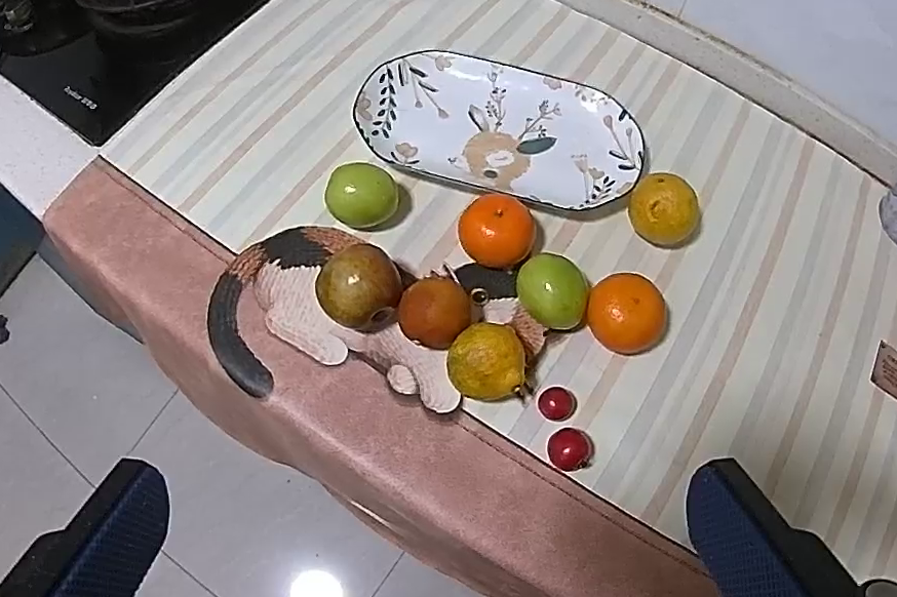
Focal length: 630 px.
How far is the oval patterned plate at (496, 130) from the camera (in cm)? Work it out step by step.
Actual size ≈ 28.8 cm
Opposite edges: (356, 95), (648, 164)
Apparent size = √((648 - 356)² + (164 - 95)²) = 300 px
Depth = focal length · actual size / apparent size = 630 · 28.8 / 300 = 60.5 cm
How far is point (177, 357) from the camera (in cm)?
55.7
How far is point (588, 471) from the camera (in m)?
0.46
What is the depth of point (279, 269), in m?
0.54
